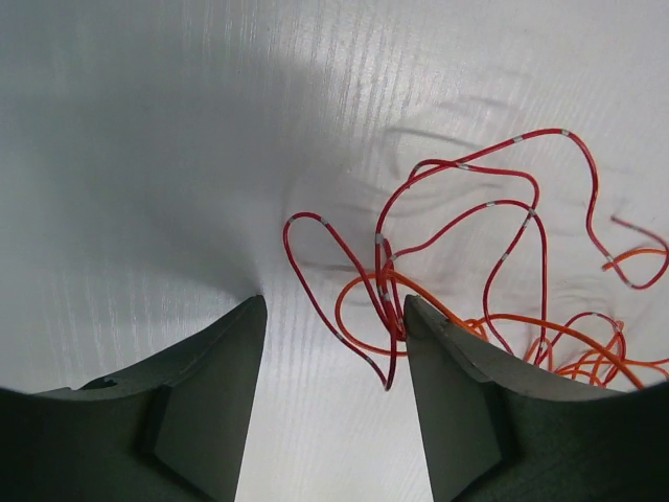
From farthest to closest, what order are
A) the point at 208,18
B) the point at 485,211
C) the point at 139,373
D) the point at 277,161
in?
the point at 485,211 → the point at 277,161 → the point at 208,18 → the point at 139,373

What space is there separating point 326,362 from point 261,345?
0.038 metres

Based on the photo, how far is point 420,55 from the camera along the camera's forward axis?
4.67 inches

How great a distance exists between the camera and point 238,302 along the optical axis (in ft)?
0.482

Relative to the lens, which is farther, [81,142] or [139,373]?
[81,142]

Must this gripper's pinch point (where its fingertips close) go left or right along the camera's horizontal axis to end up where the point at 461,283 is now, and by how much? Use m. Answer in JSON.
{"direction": "right", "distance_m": 0.052}

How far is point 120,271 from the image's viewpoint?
0.131 m

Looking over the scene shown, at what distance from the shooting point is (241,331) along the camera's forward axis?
0.115 metres

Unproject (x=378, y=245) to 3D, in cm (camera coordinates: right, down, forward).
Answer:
(1.5, -0.4, 14.7)

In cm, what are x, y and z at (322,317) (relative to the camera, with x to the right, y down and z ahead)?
(-0.5, 2.3, 15.6)

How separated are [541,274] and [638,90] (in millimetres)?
75

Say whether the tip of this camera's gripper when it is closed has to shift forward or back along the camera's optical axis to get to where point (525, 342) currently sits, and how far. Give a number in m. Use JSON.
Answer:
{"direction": "forward", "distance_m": 0.044}

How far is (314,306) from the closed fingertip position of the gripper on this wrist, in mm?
9

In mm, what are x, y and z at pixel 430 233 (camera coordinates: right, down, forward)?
(34, -9, 150)

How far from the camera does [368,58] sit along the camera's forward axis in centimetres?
11.6

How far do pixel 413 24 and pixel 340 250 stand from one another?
0.073 m

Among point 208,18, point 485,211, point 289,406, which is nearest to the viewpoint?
point 208,18

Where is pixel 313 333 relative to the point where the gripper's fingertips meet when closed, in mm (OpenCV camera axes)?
(-8, 12, 12)

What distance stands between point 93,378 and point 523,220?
172 millimetres

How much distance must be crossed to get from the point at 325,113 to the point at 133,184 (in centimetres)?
6.0

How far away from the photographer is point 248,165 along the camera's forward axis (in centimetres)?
12.3

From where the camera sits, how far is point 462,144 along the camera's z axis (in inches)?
5.34

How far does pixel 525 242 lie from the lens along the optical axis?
16.3 cm

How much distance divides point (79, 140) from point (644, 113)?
0.185m

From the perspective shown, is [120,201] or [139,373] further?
[120,201]

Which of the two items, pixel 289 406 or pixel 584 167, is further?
pixel 289 406

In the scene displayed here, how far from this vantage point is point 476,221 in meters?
0.152
